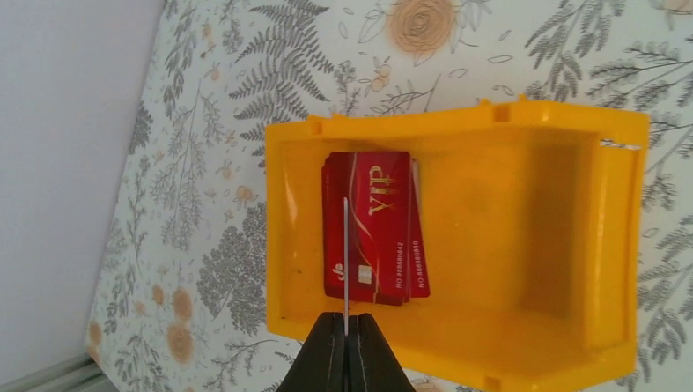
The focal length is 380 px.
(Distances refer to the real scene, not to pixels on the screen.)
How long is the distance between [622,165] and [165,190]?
369 millimetres

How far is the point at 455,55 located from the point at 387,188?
0.311 feet

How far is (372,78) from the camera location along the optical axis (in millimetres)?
265

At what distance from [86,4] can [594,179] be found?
1.302 ft

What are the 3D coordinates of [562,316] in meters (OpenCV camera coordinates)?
(0.120, 0.067, 0.211)

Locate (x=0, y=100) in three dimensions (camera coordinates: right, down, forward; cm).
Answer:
(-28.1, -7.7, 30.2)

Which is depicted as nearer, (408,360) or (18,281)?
(408,360)

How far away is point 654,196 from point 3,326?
56.3cm

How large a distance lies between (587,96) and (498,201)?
0.237 feet

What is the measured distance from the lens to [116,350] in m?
0.435

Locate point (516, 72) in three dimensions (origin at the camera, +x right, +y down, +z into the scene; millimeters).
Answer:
(98, -71, 221)

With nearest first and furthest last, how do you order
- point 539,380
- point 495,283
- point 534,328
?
point 539,380, point 534,328, point 495,283

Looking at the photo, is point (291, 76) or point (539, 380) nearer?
point (539, 380)

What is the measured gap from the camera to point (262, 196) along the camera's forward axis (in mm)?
317

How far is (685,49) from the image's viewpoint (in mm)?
186

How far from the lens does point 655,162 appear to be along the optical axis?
19.3 centimetres

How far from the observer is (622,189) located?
17.0 cm

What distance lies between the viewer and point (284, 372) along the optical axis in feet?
1.034

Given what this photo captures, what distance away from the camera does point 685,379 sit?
192mm

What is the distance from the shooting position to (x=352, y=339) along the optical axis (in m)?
0.078

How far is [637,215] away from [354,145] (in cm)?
14.4

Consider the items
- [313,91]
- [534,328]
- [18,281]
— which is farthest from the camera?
[18,281]

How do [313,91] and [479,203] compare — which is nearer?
[479,203]
